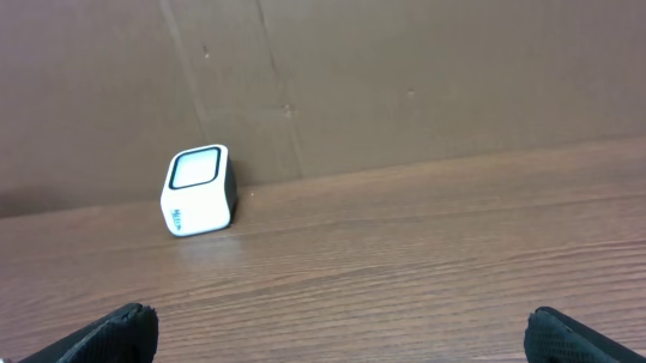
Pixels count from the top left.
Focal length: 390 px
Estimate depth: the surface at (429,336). About 12 in.
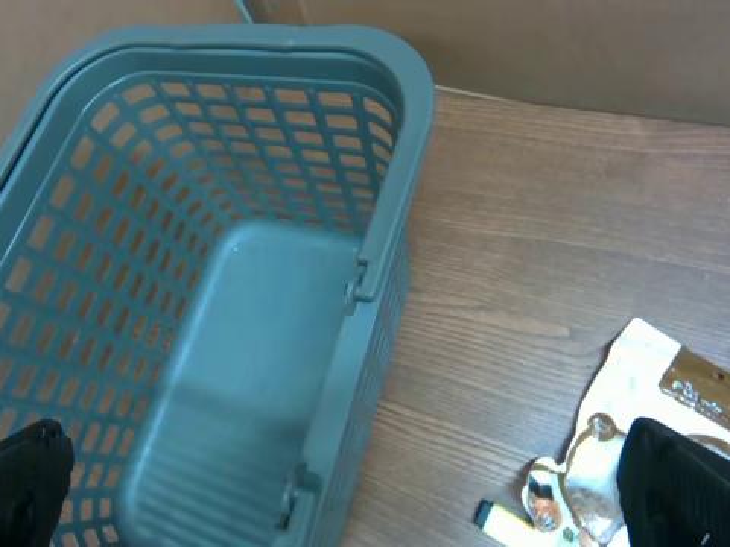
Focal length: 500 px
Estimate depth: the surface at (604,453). About 17 in.
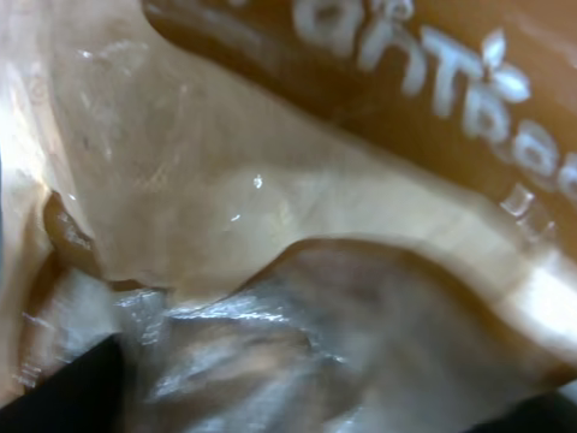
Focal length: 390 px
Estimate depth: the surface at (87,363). About 3 in.
